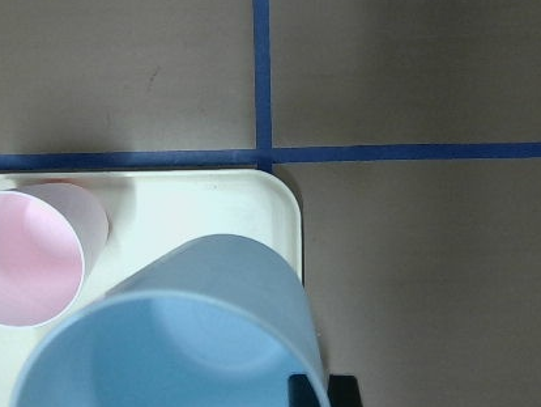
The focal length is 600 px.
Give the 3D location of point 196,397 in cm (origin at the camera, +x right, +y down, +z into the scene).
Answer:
(-2.4, 6.4, 20.2)

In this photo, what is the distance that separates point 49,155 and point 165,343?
9.16 inches

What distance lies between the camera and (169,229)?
406mm

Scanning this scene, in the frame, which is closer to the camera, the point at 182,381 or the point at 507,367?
the point at 182,381

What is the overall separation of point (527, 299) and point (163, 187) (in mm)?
259

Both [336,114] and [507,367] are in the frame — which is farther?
[507,367]

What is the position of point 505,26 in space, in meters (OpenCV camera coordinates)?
(0.149, -0.112, 0.377)

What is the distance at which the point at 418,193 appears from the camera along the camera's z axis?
1.313 feet

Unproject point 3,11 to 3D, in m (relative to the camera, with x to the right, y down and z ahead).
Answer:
(-0.168, -0.121, 0.381)

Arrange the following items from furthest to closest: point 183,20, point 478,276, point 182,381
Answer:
point 478,276, point 183,20, point 182,381

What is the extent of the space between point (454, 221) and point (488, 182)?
0.034m

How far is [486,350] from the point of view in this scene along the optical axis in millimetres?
423

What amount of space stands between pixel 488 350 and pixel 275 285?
0.300 meters

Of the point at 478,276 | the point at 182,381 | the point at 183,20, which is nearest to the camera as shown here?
the point at 182,381

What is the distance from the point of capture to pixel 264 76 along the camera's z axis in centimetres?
38.6

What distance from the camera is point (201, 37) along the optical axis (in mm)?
381

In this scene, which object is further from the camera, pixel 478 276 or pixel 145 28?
pixel 478 276

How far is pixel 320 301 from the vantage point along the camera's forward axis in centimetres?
41.7

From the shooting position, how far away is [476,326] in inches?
16.51

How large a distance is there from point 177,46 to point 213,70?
2.7 centimetres

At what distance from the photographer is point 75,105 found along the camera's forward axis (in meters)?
0.392

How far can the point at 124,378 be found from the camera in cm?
19.1
